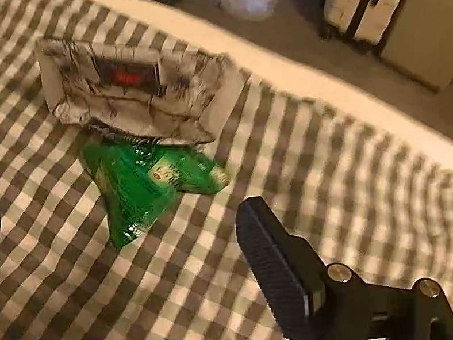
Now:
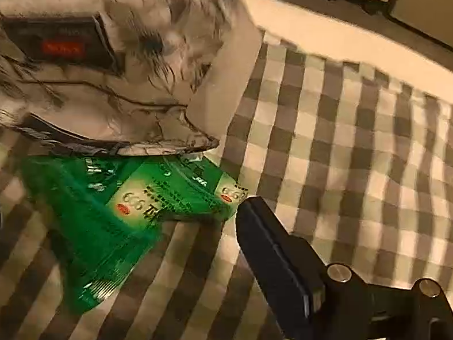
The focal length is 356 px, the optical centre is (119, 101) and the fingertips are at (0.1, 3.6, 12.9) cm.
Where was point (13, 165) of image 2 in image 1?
[75, 150]
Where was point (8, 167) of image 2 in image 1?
[71, 152]
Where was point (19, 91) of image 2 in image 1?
[85, 102]
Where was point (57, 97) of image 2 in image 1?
[114, 107]
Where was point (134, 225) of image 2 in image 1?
[162, 186]
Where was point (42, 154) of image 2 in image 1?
[102, 142]
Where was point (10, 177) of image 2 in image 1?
[73, 159]
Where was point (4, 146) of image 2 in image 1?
[68, 138]
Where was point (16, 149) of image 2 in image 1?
[78, 140]
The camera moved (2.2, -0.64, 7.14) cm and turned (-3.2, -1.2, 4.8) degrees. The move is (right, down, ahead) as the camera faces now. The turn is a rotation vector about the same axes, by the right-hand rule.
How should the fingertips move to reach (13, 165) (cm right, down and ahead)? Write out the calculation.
In image 1: (75, 150)
Lens distortion: small
Corrected for the turn = (75, 150) rotated by (3.2, 1.2, -4.8) degrees = (86, 133)
Parallax in x = 86 - 13 = 73 px
Pixels from centre = 86 - 119 = -33 px
Depth = (focal length * move right - pixels from centre * move ahead) / parallax = (356 * 2.2 - (-33) * 7.14) / 73 = (783.2 - (-235.62)) / 73 = 1018.82 / 73 = 14.0 cm
Right of the camera: about -4.3 cm
Down from the camera: about 2.6 cm
Offset = (right, down, depth) - fingertips = (-4.3, 2.6, 14.0) - (0.1, 3.6, 12.9) = (-4.4, -1.0, 1.1) cm
Would closing now pinch that exact spot? maybe
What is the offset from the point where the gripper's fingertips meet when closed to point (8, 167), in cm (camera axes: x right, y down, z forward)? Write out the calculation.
In image 1: (71, 152)
Lens distortion: small
Corrected for the turn = (71, 152) rotated by (3.2, 1.2, -4.8) degrees = (82, 135)
Parallax in x = 82 - 8 = 74 px
Pixels from centre = 82 - 119 = -37 px
Depth = (focal length * move right - pixels from centre * move ahead) / parallax = (356 * 2.2 - (-37) * 7.14) / 74 = (783.2 - (-264.18)) / 74 = 1047.38 / 74 = 14.2 cm
Right of the camera: about -4.6 cm
Down from the camera: about 2.8 cm
Offset = (right, down, depth) - fingertips = (-4.6, 2.8, 14.2) - (0.1, 3.6, 12.9) = (-4.7, -0.8, 1.3) cm
Would closing now pinch that exact spot? maybe
